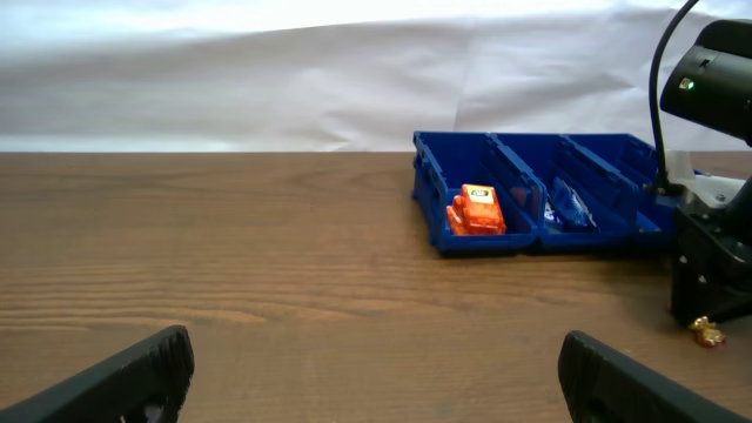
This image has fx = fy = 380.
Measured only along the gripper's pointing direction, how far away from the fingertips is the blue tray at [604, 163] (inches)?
roughly 13.4 in
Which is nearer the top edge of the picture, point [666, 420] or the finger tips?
the finger tips
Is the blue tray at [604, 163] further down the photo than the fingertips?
no
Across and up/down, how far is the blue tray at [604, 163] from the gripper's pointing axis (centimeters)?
right: 23.8 cm and down: 6.4 cm
